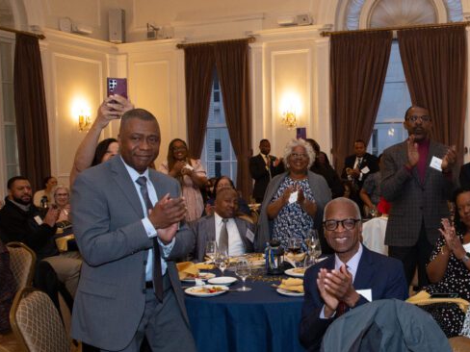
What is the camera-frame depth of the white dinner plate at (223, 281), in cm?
390.1
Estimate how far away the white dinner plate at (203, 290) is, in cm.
360.5
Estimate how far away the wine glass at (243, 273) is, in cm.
376.4
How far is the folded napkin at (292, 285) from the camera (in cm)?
370.5
